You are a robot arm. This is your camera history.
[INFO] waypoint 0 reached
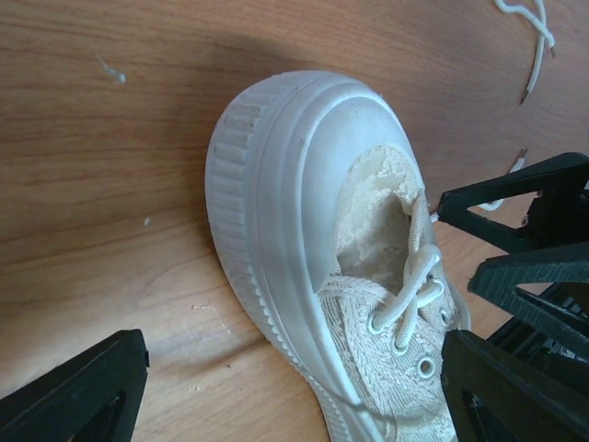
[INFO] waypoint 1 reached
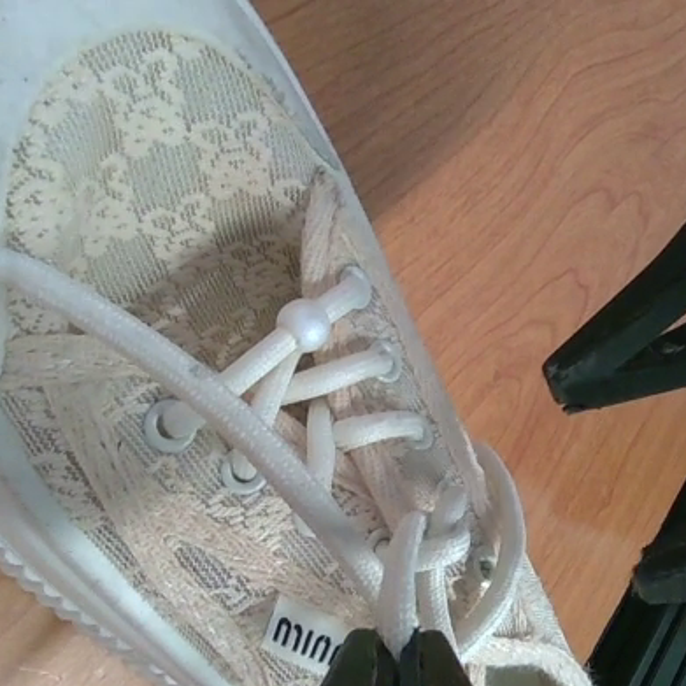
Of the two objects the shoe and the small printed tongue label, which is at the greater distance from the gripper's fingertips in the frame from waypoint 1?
shoe
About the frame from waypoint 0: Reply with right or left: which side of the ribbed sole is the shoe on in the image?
right
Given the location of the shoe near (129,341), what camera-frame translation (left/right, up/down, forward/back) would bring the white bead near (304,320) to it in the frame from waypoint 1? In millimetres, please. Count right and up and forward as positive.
(-20, -7, -30)
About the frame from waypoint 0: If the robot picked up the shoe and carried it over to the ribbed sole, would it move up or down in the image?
up
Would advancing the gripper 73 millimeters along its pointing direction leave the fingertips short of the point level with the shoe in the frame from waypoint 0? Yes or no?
No
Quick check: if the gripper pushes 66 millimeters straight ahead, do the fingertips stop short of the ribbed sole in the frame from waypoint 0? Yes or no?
No
